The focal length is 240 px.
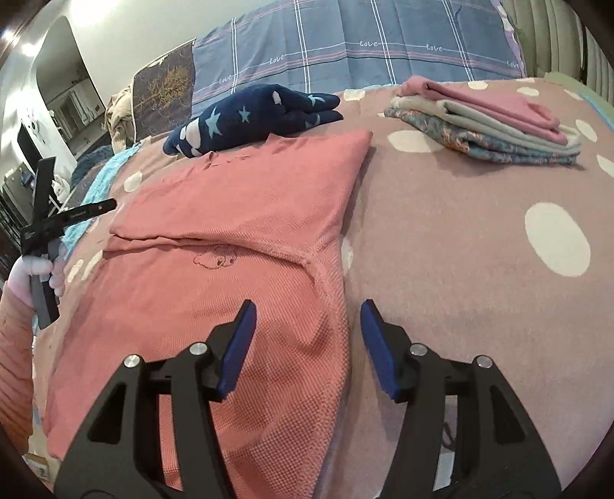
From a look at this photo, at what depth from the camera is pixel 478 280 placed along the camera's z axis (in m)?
0.115

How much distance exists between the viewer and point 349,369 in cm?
10.9

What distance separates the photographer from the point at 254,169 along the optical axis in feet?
0.876

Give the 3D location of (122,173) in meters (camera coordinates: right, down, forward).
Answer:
(-0.583, -0.223, 0.553)

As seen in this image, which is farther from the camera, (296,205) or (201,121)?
(201,121)

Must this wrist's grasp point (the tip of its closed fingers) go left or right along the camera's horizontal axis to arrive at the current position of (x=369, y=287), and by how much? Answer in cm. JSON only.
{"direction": "right", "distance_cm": 3.6}

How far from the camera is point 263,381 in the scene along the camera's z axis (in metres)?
0.112

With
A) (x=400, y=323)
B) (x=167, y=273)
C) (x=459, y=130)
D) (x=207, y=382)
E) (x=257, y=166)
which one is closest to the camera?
(x=207, y=382)

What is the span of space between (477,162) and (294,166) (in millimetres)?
192

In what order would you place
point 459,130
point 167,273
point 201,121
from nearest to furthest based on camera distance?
point 459,130 < point 167,273 < point 201,121

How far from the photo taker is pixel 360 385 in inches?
4.10

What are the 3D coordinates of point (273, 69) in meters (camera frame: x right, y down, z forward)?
(-0.128, -0.660, 0.711)

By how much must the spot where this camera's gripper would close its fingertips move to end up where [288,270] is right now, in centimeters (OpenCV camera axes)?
(-1.5, -1.8, 3.4)

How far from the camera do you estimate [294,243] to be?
175 millimetres

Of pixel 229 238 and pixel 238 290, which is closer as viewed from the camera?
pixel 238 290

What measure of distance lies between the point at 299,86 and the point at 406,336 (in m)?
0.861

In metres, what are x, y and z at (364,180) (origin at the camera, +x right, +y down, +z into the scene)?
(0.051, -0.056, 0.201)

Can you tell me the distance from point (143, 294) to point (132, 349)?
0.193ft

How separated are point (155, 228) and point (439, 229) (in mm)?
296

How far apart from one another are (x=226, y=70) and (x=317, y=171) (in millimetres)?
921

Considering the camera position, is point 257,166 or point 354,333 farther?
point 257,166

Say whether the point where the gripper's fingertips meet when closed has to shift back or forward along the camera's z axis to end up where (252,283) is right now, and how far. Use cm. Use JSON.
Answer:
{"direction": "forward", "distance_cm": 3.4}

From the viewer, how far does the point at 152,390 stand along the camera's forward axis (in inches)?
2.40

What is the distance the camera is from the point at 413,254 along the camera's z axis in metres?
0.142

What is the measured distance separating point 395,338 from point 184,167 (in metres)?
0.429

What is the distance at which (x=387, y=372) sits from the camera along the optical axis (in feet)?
0.248

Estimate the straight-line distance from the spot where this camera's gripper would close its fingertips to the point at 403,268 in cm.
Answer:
6.3
